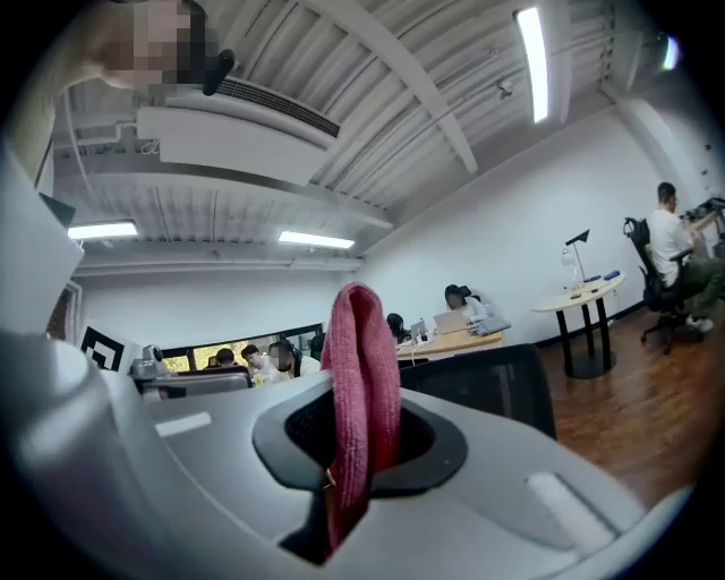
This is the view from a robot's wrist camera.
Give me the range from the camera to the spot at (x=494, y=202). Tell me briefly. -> From the viewpoint of this photo, the spot at (x=494, y=202) is 1877 millimetres away.
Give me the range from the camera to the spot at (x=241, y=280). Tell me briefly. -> From the viewpoint of this photo, the spot at (x=241, y=280) is 2644 millimetres away.
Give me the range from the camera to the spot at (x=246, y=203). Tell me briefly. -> From the viewpoint of this photo, the spot at (x=246, y=203) is 1816 millimetres away.
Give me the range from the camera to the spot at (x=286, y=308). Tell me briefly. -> From the viewpoint of this photo, the spot at (x=286, y=308) is 3078 millimetres away.
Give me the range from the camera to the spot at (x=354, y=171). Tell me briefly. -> From the viewpoint of this photo, the spot at (x=354, y=171) is 1909 millimetres away.
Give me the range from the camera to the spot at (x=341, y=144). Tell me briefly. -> From the viewpoint of this photo, the spot at (x=341, y=144) is 1500 millimetres away.
